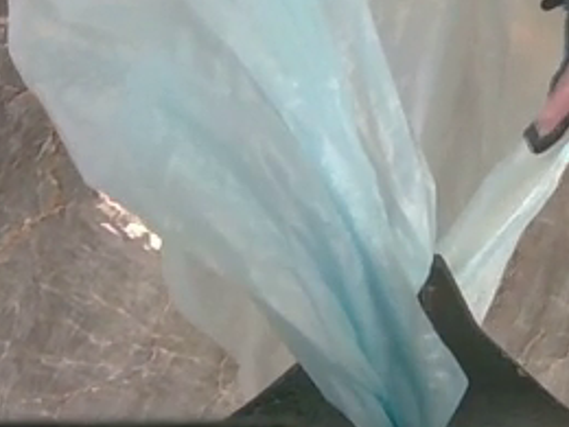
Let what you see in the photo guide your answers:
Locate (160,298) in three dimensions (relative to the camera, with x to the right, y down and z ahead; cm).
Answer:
(-3.8, 2.7, 28.1)

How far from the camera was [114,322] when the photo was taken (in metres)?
0.282

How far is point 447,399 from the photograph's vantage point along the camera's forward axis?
88 millimetres

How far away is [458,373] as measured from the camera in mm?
95

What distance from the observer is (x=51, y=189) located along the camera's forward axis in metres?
0.270

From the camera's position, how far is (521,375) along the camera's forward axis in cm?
9.5

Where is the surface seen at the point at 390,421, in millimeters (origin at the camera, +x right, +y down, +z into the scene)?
(10, 20, 84)

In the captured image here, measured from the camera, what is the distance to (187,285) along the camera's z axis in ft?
0.909

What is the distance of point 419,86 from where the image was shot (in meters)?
0.256

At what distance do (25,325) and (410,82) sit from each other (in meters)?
0.140

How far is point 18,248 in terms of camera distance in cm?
27.4

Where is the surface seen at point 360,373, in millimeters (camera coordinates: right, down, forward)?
(8, 17, 94)

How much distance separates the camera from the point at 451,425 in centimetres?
8.1
